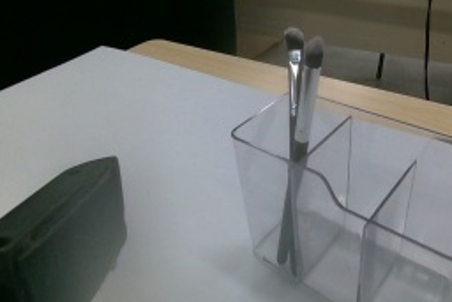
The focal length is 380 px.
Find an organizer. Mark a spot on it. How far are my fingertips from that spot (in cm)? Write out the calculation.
Where the fingertips would meet: at (298, 168), depth ≈ 11.2 cm
Organizer: at (339, 209), depth ≈ 18.2 cm
Forward = object depth − fingertip depth = 18.2 − 11.2 = 7.0 cm
Right of the fingertips ≈ 2.5 cm
Down from the fingertips ≈ 2.4 cm
Total distance = √(forward² + right² + down²) = √(7.0² + 2.5² + 2.4²) = 7.8 cm
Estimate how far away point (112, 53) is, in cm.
59.3
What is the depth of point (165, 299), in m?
0.25
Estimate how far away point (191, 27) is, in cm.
122.6
